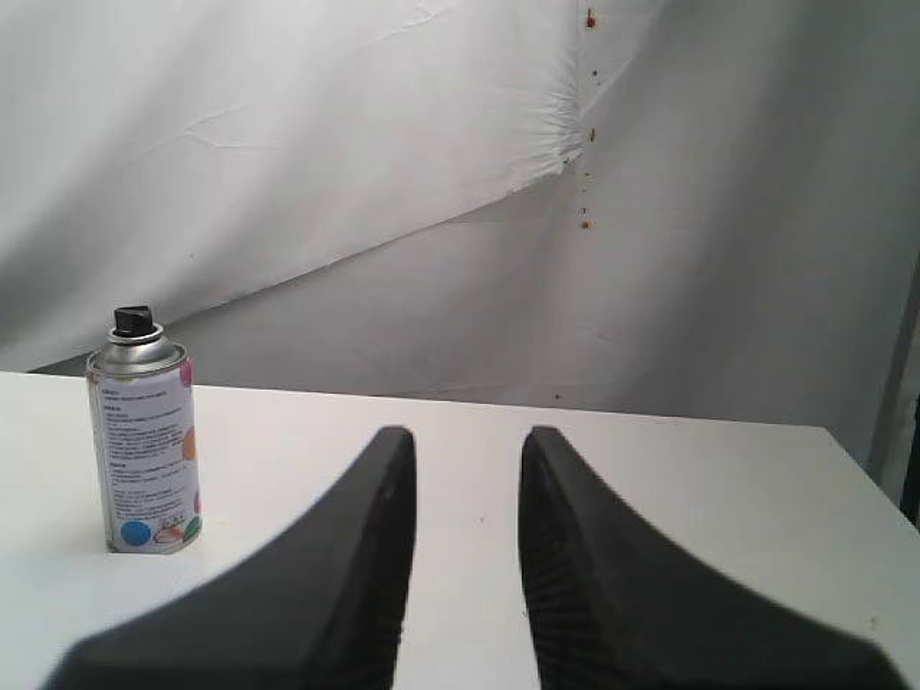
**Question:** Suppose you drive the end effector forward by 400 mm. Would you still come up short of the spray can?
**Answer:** No.

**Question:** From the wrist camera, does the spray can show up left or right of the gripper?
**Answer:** left

